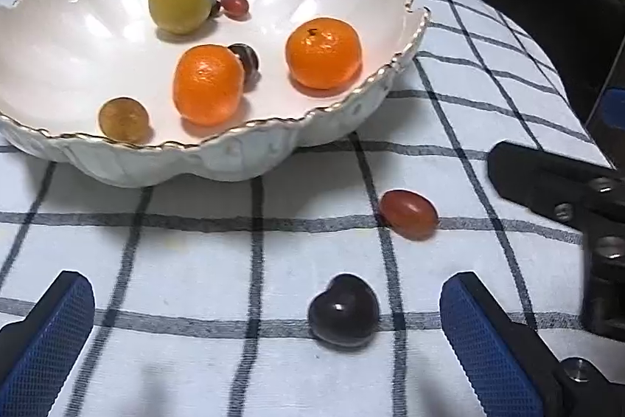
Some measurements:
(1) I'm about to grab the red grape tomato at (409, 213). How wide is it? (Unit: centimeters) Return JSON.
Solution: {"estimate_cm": 2.1}
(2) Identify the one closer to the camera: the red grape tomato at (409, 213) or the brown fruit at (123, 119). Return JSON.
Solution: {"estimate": "red grape tomato"}
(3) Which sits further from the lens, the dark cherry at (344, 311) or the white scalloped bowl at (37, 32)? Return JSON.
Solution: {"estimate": "white scalloped bowl"}
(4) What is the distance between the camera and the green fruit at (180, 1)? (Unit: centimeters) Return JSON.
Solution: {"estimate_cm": 30.1}
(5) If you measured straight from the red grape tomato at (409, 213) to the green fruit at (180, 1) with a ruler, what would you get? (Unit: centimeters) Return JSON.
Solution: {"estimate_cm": 20.9}
